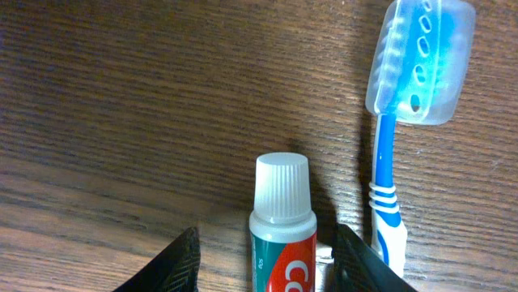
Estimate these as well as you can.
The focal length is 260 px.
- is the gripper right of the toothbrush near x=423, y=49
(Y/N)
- N
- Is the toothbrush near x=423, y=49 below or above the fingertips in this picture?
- above
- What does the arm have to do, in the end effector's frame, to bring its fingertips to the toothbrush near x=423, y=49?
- right 4.7 cm, up 6.5 cm, forward 0.5 cm
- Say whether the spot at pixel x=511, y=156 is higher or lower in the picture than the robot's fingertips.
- higher
